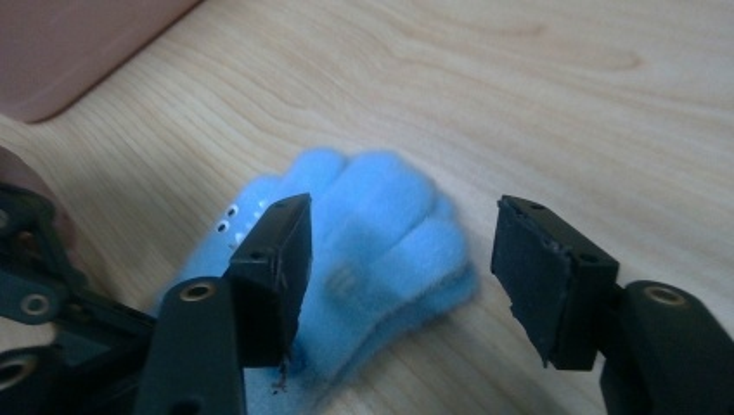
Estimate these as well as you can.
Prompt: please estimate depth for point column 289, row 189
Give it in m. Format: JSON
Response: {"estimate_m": 0.140}

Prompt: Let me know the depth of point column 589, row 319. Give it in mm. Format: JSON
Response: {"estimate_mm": 69}

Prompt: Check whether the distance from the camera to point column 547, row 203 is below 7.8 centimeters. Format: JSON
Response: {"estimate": false}

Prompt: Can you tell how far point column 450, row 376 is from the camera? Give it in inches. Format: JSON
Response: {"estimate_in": 4.4}

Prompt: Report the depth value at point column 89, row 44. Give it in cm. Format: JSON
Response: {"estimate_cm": 22.0}

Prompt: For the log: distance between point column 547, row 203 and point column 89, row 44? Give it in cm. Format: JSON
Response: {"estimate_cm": 26.1}

